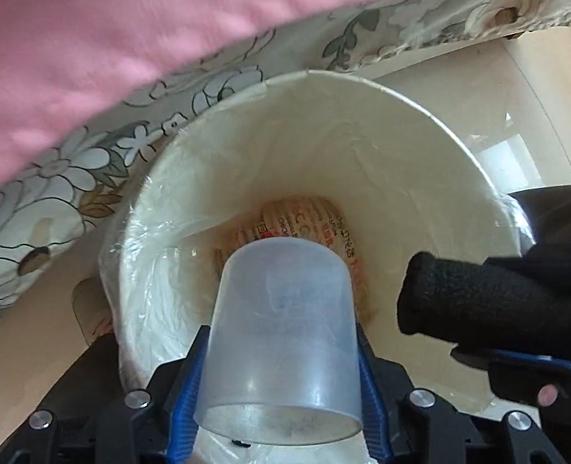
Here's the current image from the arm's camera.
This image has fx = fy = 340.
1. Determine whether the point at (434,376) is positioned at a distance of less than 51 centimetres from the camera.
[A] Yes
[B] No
A
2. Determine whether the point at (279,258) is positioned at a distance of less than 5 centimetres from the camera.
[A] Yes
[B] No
B
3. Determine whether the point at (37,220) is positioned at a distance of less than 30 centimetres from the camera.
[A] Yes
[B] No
A
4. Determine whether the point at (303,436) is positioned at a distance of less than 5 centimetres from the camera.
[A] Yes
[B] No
B
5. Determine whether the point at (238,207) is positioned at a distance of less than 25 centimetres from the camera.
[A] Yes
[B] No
B
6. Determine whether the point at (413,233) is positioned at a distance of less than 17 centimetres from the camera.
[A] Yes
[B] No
B
